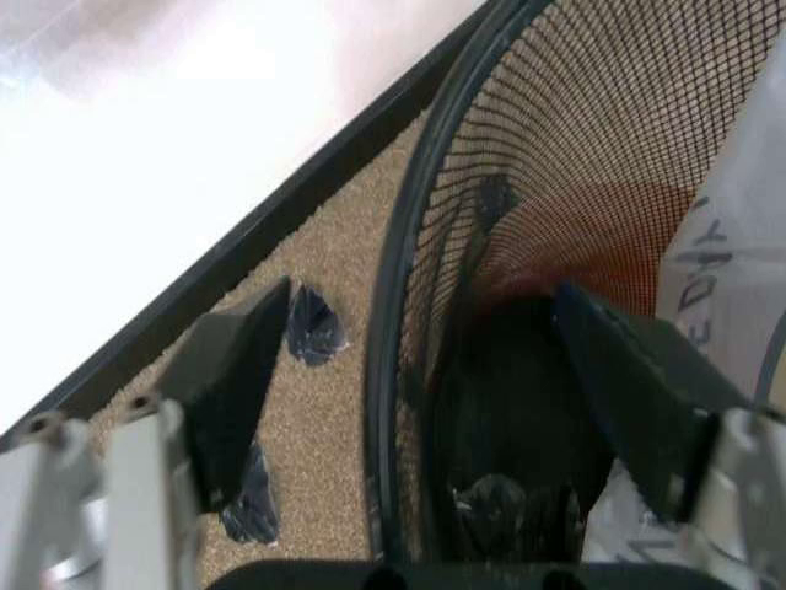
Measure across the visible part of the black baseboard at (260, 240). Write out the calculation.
Actual size ≈ 3.9 cm
Edge pixels: (242, 220), (270, 251)
Apparent size = sqrt((270 - 242)^2 + (251 - 220)^2) = 42 px
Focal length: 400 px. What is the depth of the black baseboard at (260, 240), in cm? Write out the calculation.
Depth = focal length * actual size / apparent size = 400 * 3.9 / 42 = 37.1 cm
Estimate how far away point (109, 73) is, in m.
0.20
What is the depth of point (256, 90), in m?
0.27
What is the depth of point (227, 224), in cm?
32.8
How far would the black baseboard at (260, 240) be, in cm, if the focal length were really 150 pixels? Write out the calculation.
Depth = focal length * actual size / apparent size = 150 * 3.9 / 42 = 13.9 cm
